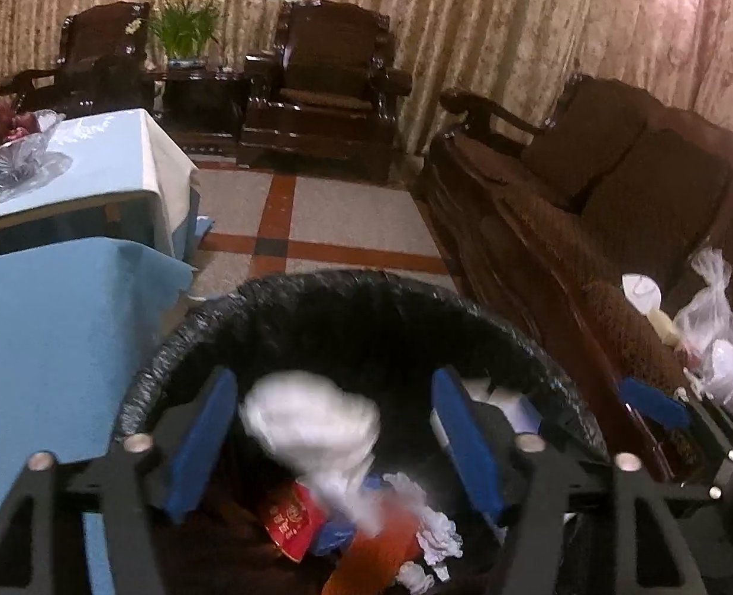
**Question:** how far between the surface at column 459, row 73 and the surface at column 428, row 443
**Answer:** 264 centimeters

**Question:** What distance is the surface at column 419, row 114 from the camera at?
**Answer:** 239 centimeters

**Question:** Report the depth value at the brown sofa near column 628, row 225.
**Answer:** 103 centimeters

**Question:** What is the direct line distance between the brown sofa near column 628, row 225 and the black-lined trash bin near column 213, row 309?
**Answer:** 133 centimeters

